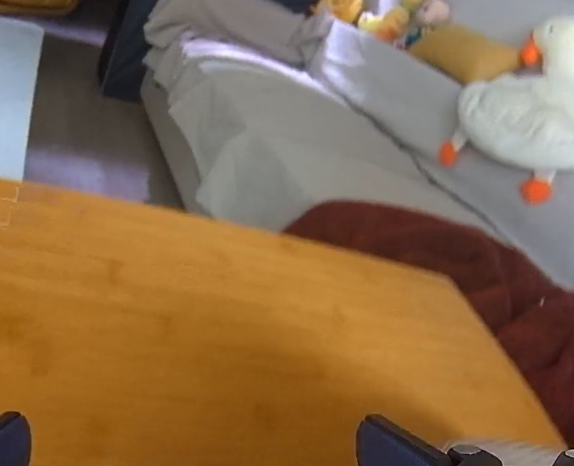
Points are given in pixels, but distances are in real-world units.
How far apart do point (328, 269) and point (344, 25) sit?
1.859 m

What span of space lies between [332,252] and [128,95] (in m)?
2.030

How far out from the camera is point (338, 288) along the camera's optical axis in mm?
418

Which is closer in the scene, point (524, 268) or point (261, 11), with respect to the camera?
point (524, 268)

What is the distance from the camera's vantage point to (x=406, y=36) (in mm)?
1880

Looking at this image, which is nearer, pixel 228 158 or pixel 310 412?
pixel 310 412

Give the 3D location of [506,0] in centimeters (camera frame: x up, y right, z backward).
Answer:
(83.1, 80.7, -158.2)

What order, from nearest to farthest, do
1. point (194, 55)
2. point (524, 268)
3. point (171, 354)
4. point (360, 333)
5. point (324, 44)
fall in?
1. point (171, 354)
2. point (360, 333)
3. point (524, 268)
4. point (194, 55)
5. point (324, 44)

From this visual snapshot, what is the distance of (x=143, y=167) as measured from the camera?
67.41 inches

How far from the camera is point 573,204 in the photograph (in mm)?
1067

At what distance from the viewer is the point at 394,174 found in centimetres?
118.0

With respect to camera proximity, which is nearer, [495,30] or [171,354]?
[171,354]

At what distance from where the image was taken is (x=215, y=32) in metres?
1.969

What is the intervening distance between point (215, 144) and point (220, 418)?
1055 mm

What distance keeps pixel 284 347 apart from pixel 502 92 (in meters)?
1.198

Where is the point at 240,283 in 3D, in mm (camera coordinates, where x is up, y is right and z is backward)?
(-35, -32, -359)

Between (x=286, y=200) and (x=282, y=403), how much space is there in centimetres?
67.1

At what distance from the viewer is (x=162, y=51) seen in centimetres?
186.6

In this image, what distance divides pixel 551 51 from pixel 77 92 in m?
1.880

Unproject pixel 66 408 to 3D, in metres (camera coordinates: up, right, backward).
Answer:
(-0.078, -0.097, -0.204)

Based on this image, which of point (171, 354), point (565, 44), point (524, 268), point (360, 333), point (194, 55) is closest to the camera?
point (171, 354)

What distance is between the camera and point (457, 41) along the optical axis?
158.2cm

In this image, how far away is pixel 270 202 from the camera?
3.198 ft
